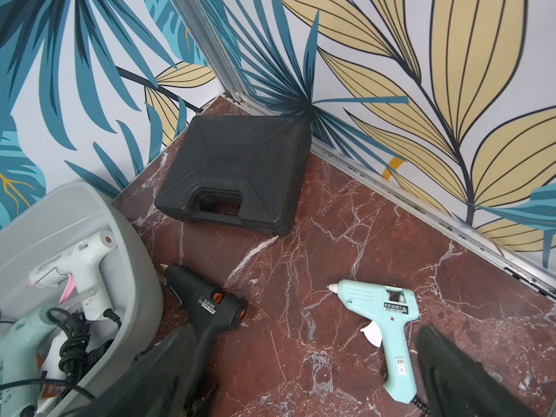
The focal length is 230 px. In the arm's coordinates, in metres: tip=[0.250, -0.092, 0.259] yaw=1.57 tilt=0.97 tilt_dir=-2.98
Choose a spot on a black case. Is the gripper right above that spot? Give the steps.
Black case: at (235, 169)
Spot straight below the gripper: (348, 338)
Error right in the image ≈ -0.154 m
Error up in the image ≈ 0.222 m
Image right, in the arm's axes = (cos(yaw), sin(yaw)) = (cos(1.57), sin(1.57)) = (0.001, 1.000)
Image up, in the arm's axes = (-sin(yaw), cos(yaw)) = (-1.000, 0.001)
Move = error right × image right + error up × image up = -0.154 × (0.001, 1.000) + 0.222 × (-1.000, 0.001) = (-0.222, -0.154) m
Target = tip + move = (0.250, -0.092) + (-0.222, -0.154) = (0.028, -0.246) m
Length of the move = √((-0.222)² + (-0.154)²) = 0.270 m
Lined up (within 0.02 m)? 0.270 ≥ 0.02, so no
